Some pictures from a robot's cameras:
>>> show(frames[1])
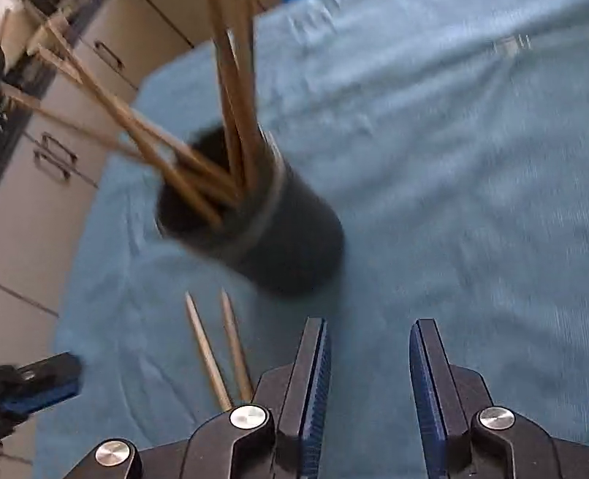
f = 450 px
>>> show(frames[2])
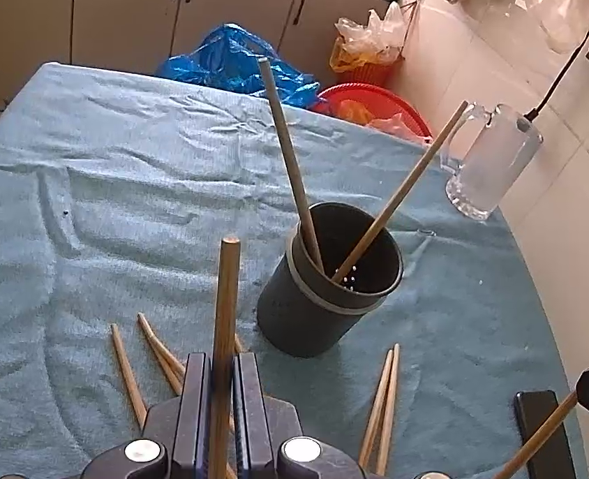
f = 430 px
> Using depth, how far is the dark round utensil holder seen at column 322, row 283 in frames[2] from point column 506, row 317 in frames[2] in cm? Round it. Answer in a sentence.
Between the dark round utensil holder seen at column 322, row 283 in frames[2] and point column 506, row 317 in frames[2], the distance is 31 cm.
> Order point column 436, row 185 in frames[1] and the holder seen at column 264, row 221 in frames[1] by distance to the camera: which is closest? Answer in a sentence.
Checking point column 436, row 185 in frames[1] against the holder seen at column 264, row 221 in frames[1], the one with less depth is the holder seen at column 264, row 221 in frames[1].
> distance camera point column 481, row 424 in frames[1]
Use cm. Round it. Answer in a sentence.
As far as I can tell, point column 481, row 424 in frames[1] is 7 cm from the camera.
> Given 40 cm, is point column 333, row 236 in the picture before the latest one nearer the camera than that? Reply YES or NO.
YES
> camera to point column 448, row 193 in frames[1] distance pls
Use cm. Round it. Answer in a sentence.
Point column 448, row 193 in frames[1] has a depth from the camera of 27 cm.
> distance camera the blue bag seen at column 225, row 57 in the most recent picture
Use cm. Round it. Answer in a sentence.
The estimated depth of the blue bag seen at column 225, row 57 in the most recent picture from the camera is 88 cm.
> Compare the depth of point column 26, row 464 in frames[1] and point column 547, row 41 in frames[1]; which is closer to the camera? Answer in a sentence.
The nearer to the camera, of point column 26, row 464 in frames[1] and point column 547, row 41 in frames[1], is point column 547, row 41 in frames[1].
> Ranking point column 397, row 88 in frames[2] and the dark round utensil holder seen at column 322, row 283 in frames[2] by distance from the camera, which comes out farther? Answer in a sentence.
Between the dark round utensil holder seen at column 322, row 283 in frames[2] and point column 397, row 88 in frames[2], the one that lies farther from the camera is point column 397, row 88 in frames[2].
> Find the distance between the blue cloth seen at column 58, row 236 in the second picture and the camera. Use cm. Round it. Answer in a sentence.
The blue cloth seen at column 58, row 236 in the second picture is at a depth of 33 cm.
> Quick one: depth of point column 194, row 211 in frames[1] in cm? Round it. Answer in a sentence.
Relative to the camera, point column 194, row 211 in frames[1] sits at a depth of 28 cm.
